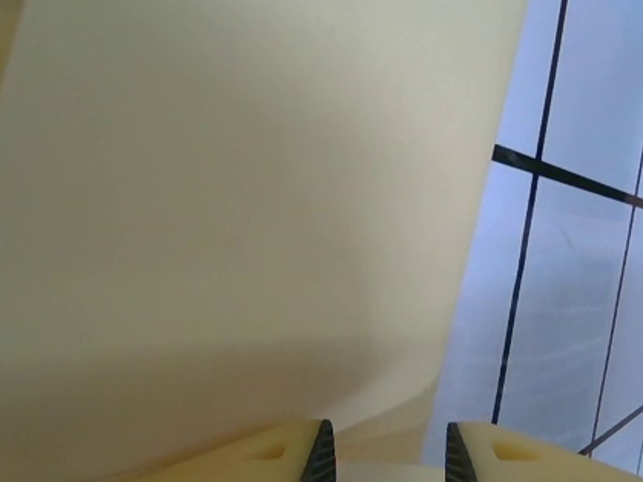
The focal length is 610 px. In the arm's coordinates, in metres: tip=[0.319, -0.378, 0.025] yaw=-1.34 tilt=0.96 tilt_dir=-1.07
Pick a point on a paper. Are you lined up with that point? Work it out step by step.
Paper: at (224, 198)
Spot straight below the gripper: (316, 416)
Offset right in the picture: about -0.016 m
Offset up in the picture: about 0.040 m
Picture right, in the arm's axes = (cos(yaw), sin(yaw)) = (cos(-1.34), sin(-1.34)) = (0.229, -0.973)
Picture up, in the arm's axes = (-sin(yaw), cos(yaw)) = (0.973, 0.229)
Move = offset right * picture right + offset up * picture up = -0.016 * (0.229, -0.973) + 0.040 * (0.973, 0.229) = (0.035, 0.025) m
Goal = tip + move = (0.319, -0.378) + (0.035, 0.025) = (0.354, -0.353) m
Distance to move = sqrt(0.035^2 + 0.025^2) = 0.043 m
Lined up (within 0.02 m)? 0.043 >= 0.02, so no
